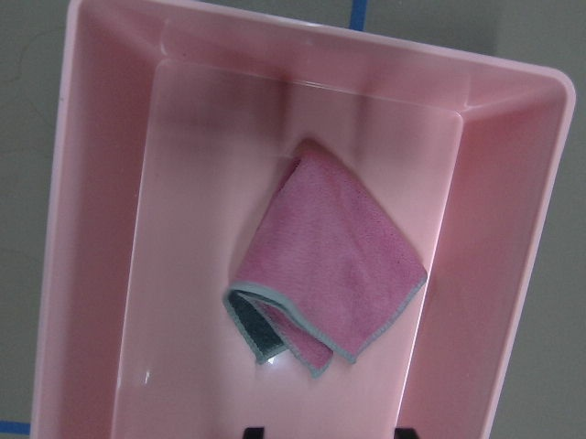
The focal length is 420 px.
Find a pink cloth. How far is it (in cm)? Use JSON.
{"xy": [330, 272], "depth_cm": 29.3}
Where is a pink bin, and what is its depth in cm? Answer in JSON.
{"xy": [189, 101], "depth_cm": 29.5}
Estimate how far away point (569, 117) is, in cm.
20.9
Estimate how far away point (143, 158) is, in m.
0.299
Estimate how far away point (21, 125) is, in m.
0.299
